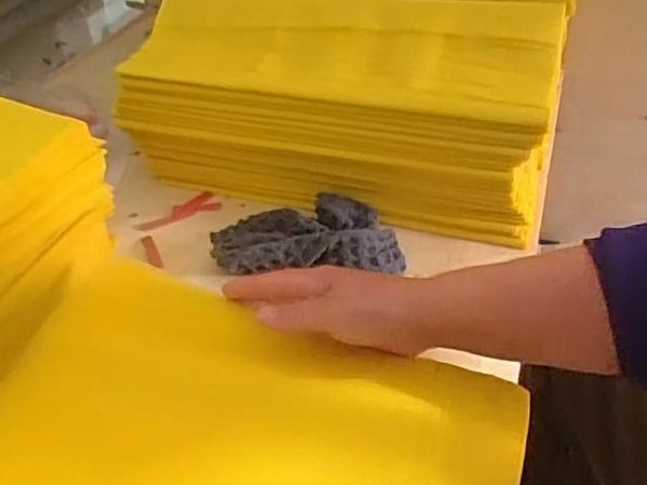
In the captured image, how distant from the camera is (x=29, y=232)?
1.541 ft

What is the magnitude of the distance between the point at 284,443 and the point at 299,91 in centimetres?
28.2

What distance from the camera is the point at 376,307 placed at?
43.2 centimetres

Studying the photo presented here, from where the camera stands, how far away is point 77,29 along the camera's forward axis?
101.1cm

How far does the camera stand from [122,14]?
1.093 m

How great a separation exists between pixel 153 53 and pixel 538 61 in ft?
1.067

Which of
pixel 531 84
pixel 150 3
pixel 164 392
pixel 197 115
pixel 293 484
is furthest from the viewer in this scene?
pixel 150 3

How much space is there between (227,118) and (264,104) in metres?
0.042

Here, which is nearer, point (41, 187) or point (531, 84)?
point (41, 187)

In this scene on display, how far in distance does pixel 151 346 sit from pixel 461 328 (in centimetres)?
21.0

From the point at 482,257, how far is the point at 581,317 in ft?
0.622

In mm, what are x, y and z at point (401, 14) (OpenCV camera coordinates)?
(67, -196, 571)

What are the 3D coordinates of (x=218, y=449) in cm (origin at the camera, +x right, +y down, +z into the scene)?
(-6.3, 12.5, 39.9)

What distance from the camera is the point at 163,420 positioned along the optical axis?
0.413 metres

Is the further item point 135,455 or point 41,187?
point 41,187

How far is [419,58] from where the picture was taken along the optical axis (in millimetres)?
544

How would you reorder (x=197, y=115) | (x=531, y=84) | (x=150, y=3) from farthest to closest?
1. (x=150, y=3)
2. (x=197, y=115)
3. (x=531, y=84)

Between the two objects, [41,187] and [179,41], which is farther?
[179,41]

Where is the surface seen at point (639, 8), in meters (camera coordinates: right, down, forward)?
(0.400, -0.296, 0.846)

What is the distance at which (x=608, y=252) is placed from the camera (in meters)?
0.406

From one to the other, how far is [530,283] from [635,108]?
24.26 inches

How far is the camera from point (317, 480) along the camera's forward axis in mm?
382

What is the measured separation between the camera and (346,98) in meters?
0.532
